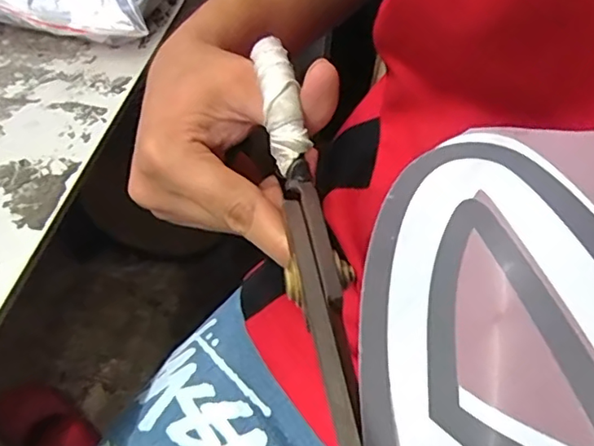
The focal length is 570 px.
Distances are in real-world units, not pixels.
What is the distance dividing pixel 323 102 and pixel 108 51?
0.267 metres

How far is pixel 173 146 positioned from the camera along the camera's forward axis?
238 mm

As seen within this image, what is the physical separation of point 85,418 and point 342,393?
0.998 meters

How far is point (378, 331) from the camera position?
0.523 ft

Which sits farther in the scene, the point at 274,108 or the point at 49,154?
the point at 49,154

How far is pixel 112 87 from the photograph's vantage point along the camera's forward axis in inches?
15.52

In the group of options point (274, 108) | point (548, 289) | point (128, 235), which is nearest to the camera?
point (548, 289)

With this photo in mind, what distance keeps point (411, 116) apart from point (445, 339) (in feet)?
0.669

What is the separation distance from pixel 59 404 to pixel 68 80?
0.782 metres

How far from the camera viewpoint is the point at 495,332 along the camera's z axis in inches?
6.25

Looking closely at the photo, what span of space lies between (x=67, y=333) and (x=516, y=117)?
104.7 cm

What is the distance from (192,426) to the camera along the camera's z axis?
38.0cm

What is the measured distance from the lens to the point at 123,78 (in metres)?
0.401

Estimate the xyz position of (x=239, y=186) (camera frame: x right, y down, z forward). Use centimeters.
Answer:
(-2.4, -1.6, 23.4)

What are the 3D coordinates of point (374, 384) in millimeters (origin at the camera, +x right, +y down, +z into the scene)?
(19, 40, 150)

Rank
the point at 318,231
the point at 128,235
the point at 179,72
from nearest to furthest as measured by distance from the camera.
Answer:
the point at 318,231
the point at 179,72
the point at 128,235

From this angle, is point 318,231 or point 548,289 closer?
point 548,289

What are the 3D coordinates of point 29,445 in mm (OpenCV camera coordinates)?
(-440, 361, 965)

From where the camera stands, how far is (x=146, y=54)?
0.425 meters

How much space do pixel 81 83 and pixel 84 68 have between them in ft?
0.058

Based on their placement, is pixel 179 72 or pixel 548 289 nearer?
pixel 548 289

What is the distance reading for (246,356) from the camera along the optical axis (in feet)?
1.276

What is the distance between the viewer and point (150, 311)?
46.23 inches
